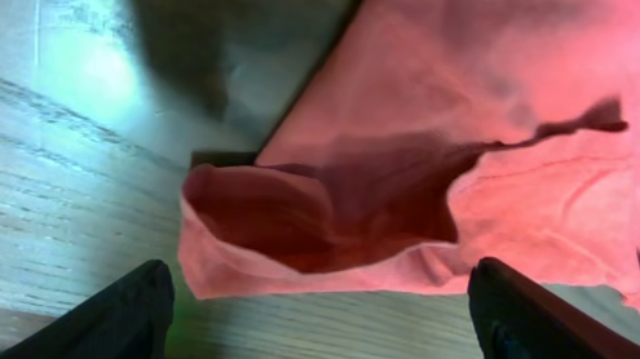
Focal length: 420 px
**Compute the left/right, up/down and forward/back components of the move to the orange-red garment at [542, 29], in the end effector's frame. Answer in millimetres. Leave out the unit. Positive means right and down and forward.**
+75, -42, +71

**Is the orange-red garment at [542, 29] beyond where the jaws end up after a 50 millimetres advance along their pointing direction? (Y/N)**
Y

